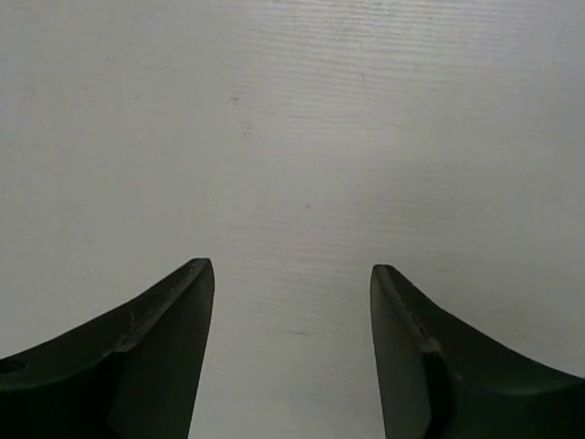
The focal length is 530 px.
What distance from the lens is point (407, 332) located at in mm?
103

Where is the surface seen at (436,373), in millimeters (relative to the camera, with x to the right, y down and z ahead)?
(23, 24, 81)

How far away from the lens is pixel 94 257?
1.183 ft

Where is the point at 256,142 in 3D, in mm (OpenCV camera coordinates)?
(-21, -46, 318)

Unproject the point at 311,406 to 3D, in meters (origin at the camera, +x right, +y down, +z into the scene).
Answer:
(0.013, 0.119, 0.336)

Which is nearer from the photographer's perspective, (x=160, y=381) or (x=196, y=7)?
(x=160, y=381)

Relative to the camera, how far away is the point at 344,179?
0.308 metres

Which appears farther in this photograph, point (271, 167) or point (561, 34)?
point (271, 167)

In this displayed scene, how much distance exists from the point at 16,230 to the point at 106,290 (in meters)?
0.079

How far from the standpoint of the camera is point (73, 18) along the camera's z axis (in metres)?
0.337

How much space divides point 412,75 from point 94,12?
202mm

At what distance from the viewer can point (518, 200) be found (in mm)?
284

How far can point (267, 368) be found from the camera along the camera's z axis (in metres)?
0.340

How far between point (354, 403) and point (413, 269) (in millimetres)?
95

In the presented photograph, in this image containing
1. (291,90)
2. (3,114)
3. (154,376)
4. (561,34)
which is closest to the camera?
(154,376)

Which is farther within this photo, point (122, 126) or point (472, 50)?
point (122, 126)

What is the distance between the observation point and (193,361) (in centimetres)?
14.1

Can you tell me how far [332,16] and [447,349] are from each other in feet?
0.820

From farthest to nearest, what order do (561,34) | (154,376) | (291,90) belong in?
(291,90), (561,34), (154,376)

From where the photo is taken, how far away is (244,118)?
318mm

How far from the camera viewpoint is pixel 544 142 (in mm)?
277

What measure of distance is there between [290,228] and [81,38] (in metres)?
0.181

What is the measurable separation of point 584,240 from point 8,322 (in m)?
0.389
